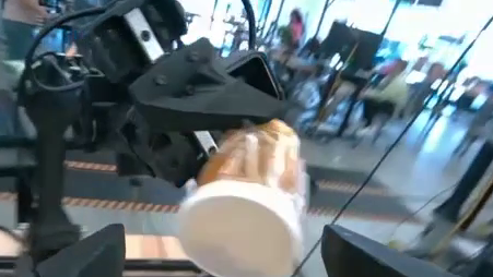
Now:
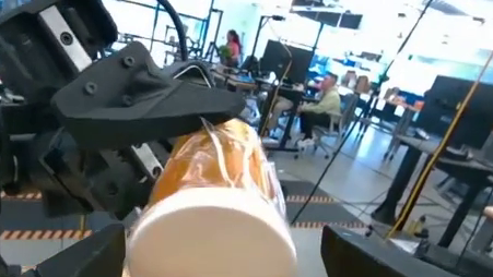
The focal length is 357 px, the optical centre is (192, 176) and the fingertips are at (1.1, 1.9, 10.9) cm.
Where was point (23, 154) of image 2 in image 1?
[102, 119]
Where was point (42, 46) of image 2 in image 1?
[124, 40]
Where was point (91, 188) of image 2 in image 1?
[156, 160]
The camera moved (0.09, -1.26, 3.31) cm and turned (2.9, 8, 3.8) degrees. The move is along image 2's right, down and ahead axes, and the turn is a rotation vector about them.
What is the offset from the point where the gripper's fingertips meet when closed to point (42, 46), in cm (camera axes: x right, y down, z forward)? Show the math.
Same point in image 1: (124, 40)
Lens distortion: small
Corrected for the turn = (124, 40) rotated by (-2.9, -8, -3.8) degrees = (64, 62)
Shift in x = 64 - 42 = 22 px
Pixels from centre = 64 - 192 = -128 px
Depth = (focal length * move right - pixels from centre * move ahead) / shift = (357 * 0.09 - (-128) * 3.31) / 22 = (32.13 - (-423.68)) / 22 = 455.81 / 22 = 20.7 cm
Right of the camera = (x - centre x) * depth / focal length = (42 - 192) * 20.7 / 357 = -8.7 cm
Down from the camera = (y - centre y) * depth / focal length = (46 - 176) * 20.7 / 357 = -7.5 cm
Offset = (right, down, depth) - fingertips = (-8.7, -7.5, 20.7) - (1.1, 1.9, 10.9) = (-9.8, -9.4, 9.8) cm
Would the fingertips close on that exact spot? no
